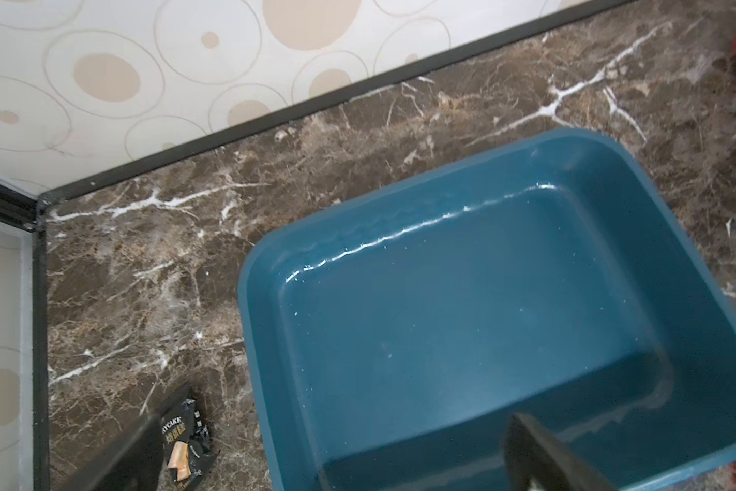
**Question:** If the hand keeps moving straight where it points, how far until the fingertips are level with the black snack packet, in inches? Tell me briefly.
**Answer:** 5 inches.

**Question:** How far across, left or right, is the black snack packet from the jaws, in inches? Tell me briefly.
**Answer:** Probably 5 inches left.

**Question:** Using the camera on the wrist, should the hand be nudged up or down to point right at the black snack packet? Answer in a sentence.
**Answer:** That's a move down.

